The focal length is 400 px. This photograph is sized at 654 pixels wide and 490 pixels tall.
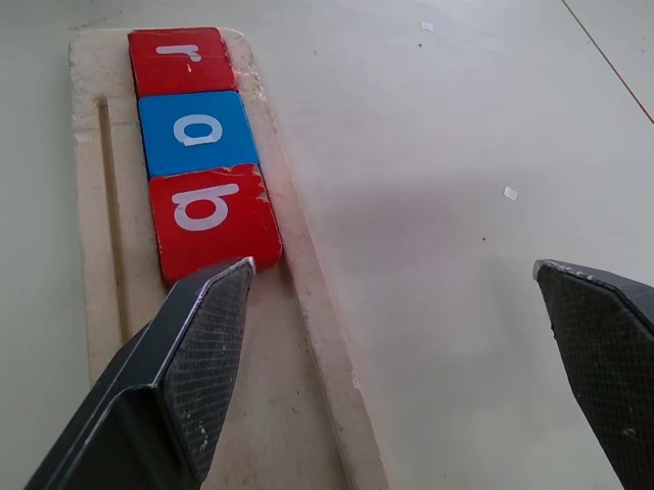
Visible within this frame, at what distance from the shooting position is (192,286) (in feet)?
0.252

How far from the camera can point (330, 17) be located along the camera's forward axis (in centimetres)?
18.2

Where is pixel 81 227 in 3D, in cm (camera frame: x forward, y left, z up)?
(10.7, 6.5, 0.5)

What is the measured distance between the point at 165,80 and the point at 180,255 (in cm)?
6.6

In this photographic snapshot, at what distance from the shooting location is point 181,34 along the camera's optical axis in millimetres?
143

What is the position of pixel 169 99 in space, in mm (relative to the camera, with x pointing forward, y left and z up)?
(128, 49, 46)

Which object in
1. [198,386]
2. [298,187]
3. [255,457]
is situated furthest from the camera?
[298,187]

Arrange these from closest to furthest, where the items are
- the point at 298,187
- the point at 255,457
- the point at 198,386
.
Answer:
the point at 198,386 → the point at 255,457 → the point at 298,187

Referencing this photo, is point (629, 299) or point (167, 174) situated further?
point (167, 174)

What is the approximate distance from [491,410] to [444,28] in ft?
0.571

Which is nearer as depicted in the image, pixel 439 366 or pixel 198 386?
pixel 198 386

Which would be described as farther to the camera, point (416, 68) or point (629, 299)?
point (416, 68)

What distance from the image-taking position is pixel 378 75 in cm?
17.0

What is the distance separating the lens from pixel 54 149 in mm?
123

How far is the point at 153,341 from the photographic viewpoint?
6.3 cm

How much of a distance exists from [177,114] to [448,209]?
0.096 m

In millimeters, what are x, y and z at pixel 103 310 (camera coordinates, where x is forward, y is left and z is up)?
(98, 53, -16)

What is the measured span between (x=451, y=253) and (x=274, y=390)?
0.072 meters

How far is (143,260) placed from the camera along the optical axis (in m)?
0.108

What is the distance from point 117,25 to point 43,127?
0.056 metres

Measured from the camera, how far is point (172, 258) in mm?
103

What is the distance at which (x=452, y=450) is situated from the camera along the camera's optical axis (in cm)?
10.2

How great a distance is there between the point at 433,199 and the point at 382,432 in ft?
0.263
